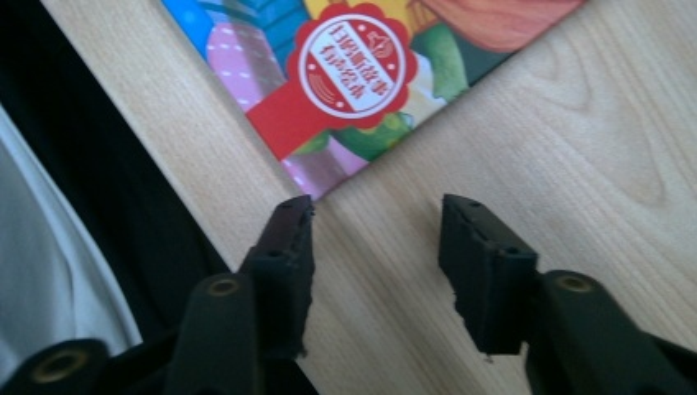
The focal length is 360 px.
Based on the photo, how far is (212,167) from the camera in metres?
0.115

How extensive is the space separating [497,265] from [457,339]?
0.054 metres

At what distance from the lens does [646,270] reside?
11.0 centimetres

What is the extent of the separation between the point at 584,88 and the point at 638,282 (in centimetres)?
6.3

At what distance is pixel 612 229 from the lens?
11.0 cm

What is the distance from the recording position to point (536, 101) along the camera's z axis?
0.112 metres

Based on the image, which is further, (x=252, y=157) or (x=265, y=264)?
(x=252, y=157)

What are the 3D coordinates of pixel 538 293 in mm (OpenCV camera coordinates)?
(35, 18, 65)

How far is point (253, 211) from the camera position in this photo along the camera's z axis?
0.114 m

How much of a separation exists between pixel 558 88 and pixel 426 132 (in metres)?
0.043

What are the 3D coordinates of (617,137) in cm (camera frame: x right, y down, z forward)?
(8.4, -1.9, 11.1)

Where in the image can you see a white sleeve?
(50, 272)

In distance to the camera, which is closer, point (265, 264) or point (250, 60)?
point (265, 264)

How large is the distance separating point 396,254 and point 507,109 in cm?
5.7

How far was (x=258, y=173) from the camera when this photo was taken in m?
0.114

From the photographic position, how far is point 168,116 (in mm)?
116

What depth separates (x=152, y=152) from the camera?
11.6 centimetres

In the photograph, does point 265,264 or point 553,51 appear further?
point 553,51
